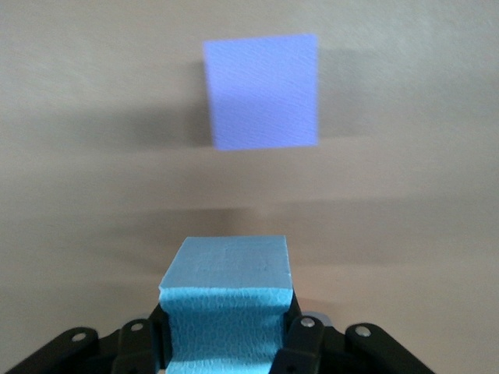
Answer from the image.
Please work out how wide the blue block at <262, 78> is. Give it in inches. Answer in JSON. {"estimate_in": 2.3}
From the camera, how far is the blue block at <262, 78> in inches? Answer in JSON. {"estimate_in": 6.3}
